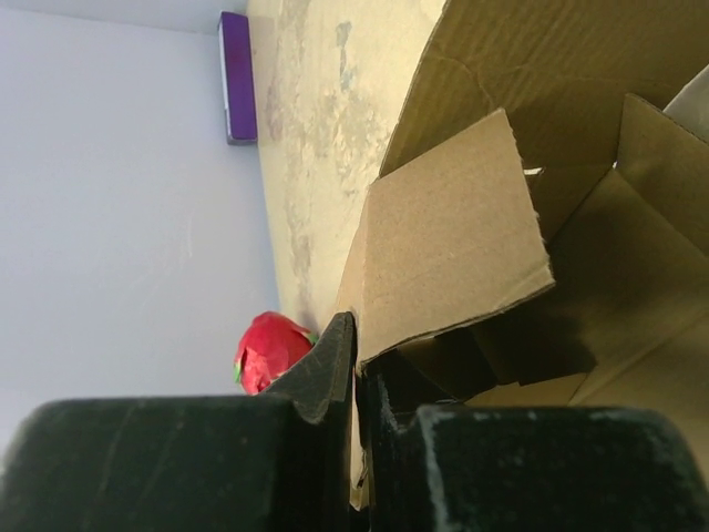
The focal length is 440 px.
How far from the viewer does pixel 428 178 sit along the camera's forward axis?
0.382 ft

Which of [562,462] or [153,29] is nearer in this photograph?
[562,462]

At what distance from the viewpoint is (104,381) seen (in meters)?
0.60

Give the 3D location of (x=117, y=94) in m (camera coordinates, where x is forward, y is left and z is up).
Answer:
(0.646, 0.368, 0.267)

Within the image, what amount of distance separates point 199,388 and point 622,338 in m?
0.61

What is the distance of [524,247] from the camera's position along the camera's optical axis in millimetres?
85

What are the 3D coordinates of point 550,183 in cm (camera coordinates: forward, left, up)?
(16.3, -7.0, 3.4)

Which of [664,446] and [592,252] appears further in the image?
[592,252]

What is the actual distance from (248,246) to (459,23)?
0.63 metres

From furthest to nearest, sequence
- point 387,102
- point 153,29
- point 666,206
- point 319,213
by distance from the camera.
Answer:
1. point 153,29
2. point 319,213
3. point 387,102
4. point 666,206

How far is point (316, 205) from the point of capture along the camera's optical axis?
0.47 meters

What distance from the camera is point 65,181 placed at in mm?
608

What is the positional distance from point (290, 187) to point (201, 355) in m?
0.30

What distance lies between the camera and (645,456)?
0.03 metres

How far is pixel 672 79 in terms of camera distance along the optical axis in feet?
0.46

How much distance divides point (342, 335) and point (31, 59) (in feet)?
2.43

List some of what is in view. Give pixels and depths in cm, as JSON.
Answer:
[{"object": "upright box wall", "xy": [454, 244], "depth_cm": 9.9}]

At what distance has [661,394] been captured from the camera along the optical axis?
161 millimetres
